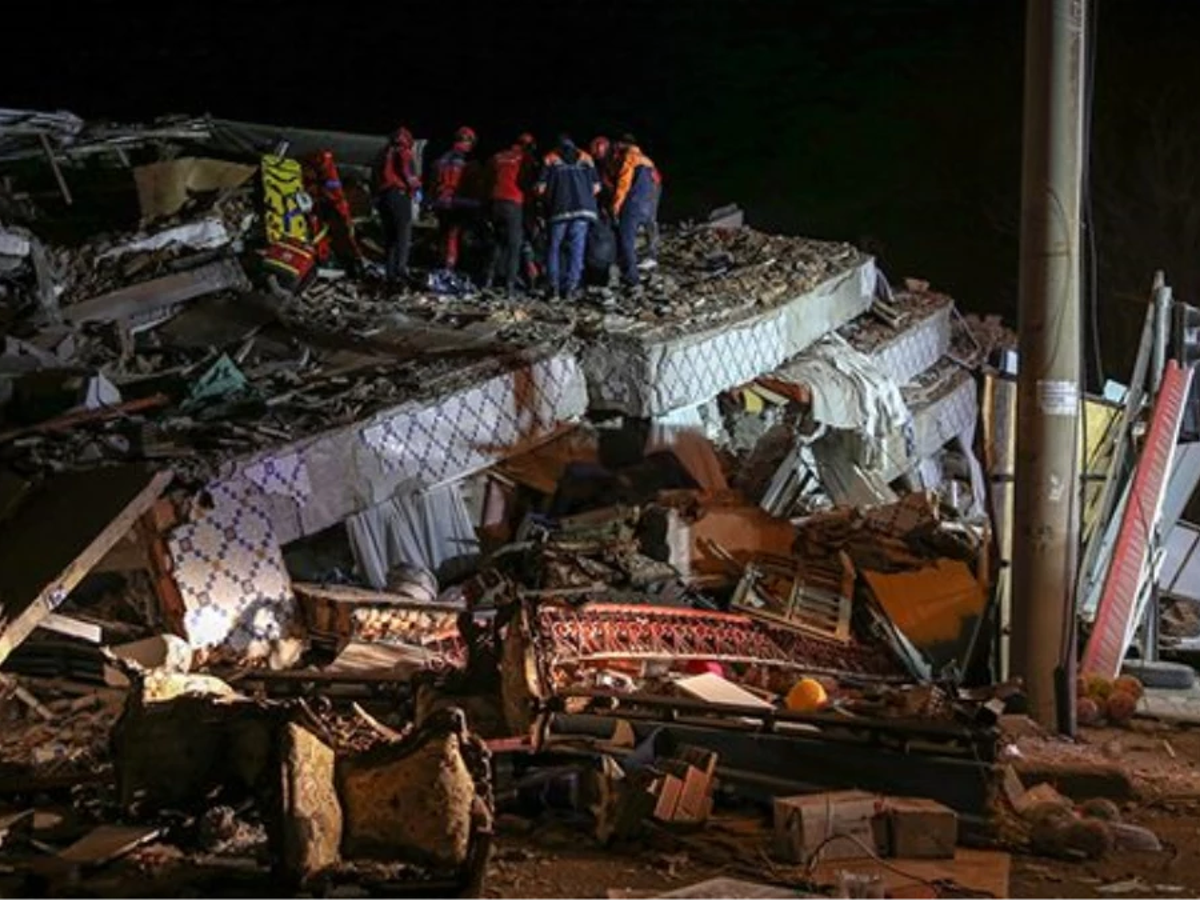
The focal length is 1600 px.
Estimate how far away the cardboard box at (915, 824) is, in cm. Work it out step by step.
Edge pixels: (885, 828), (959, 828)
Actual span ≈ 30.5 cm
Apparent span = 959 - 885 = 74 px
Distance = focal length · actual span / apparent span = 1600 · 30.5 / 74 = 659.5 cm
